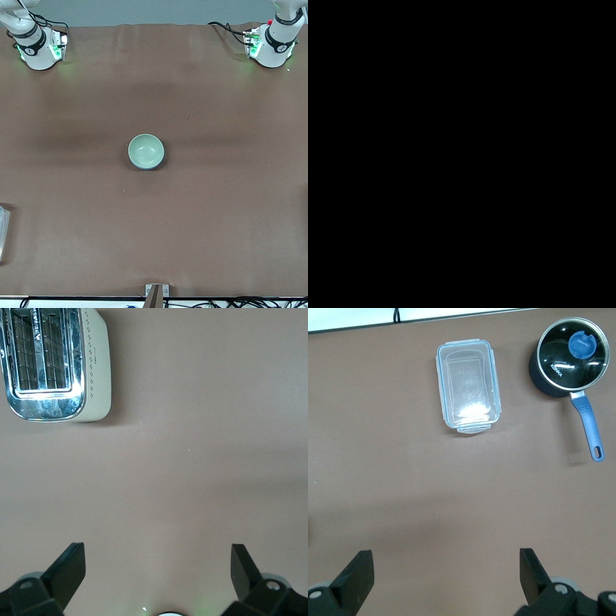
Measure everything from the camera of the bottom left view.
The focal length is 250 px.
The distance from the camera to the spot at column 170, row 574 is 68.5 cm.
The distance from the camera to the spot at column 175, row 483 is 64.0 cm.
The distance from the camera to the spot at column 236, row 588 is 13.1 cm.
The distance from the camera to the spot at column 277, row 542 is 63.0 cm.
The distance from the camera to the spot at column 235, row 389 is 58.2 cm.
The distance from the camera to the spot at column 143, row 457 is 64.0 cm.
